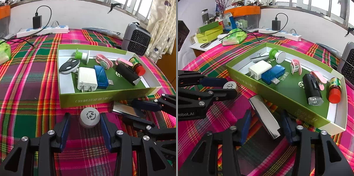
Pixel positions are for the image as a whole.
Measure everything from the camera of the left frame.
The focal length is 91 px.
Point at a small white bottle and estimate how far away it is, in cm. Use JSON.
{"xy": [90, 118], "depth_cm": 11.3}
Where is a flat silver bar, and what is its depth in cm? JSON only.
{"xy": [124, 110], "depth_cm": 13.9}
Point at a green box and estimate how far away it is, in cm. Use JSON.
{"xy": [105, 97], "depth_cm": 13.2}
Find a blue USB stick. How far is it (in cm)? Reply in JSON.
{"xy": [101, 77], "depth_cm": 16.6}
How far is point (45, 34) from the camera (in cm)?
31.4
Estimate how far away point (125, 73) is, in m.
0.195
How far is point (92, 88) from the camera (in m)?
0.154
